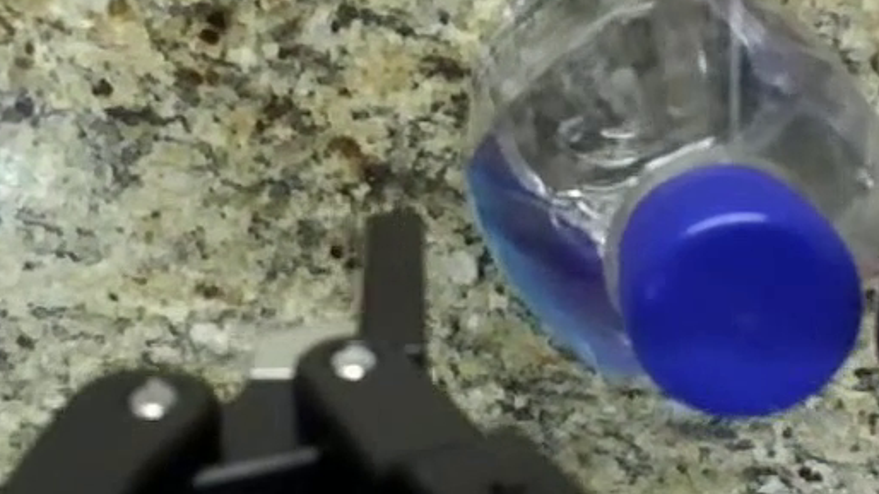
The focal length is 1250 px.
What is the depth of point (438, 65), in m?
0.332
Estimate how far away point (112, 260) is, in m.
0.351
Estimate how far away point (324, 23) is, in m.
0.330
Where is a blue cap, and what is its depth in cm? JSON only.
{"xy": [741, 289], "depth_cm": 15.5}
